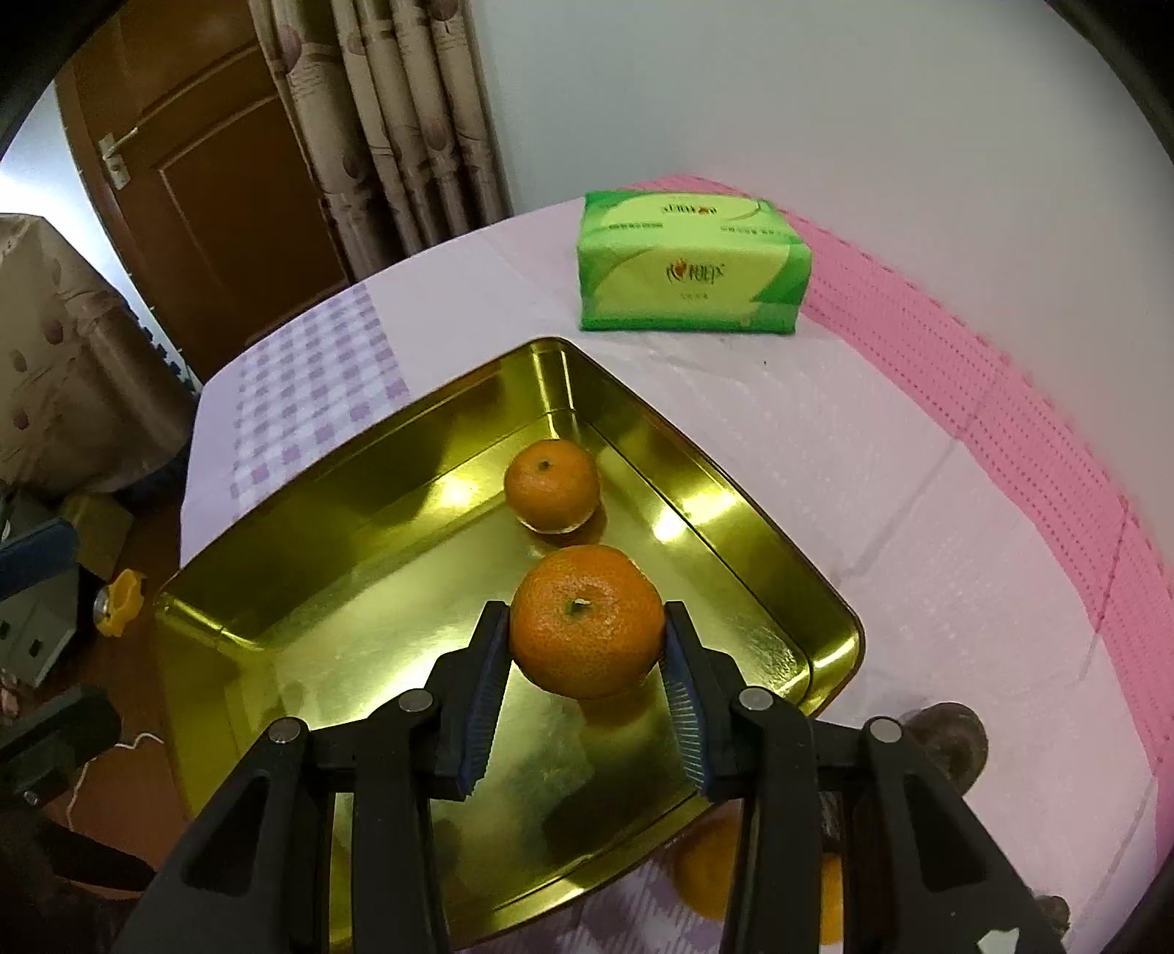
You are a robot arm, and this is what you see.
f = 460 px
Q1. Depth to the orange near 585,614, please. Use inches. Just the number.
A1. 4.0

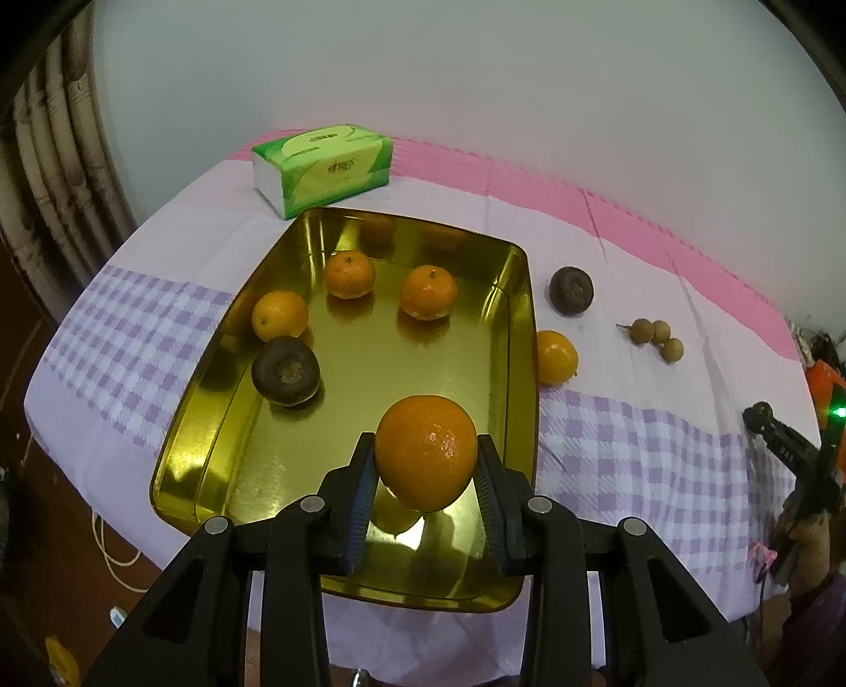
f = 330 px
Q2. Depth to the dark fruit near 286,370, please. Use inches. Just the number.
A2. 6.8

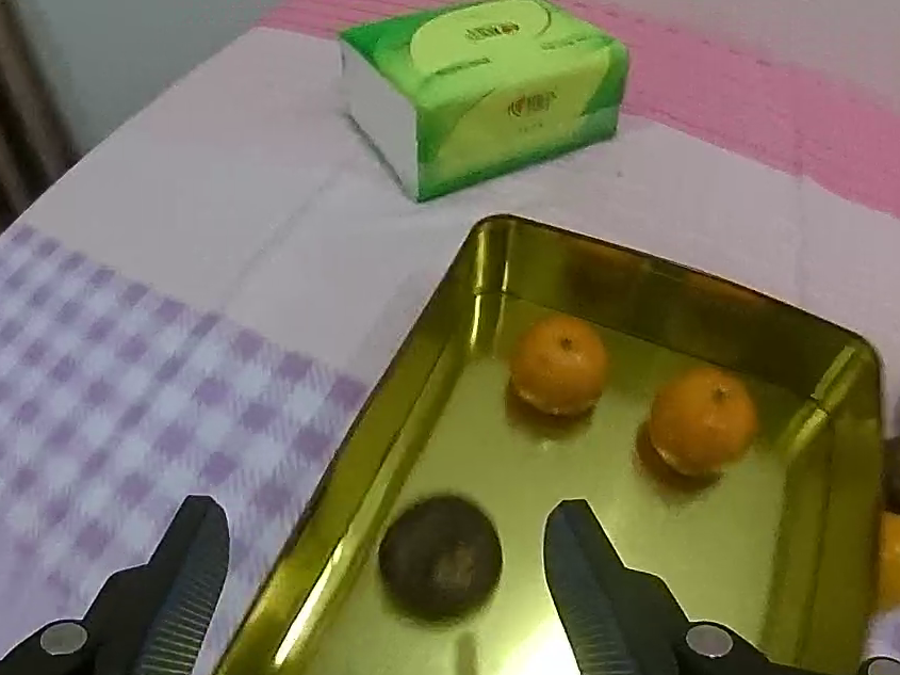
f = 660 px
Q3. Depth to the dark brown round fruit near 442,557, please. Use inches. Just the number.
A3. 7.7

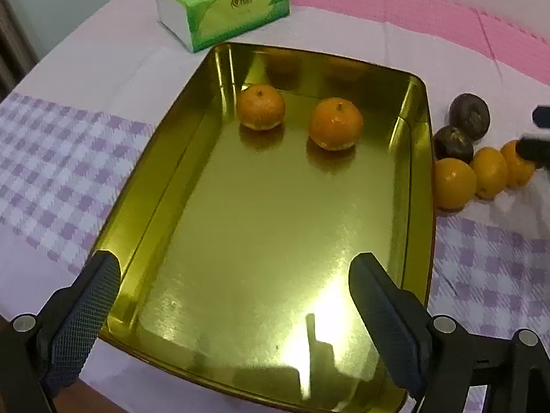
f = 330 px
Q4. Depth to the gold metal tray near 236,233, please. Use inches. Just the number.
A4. 8.5

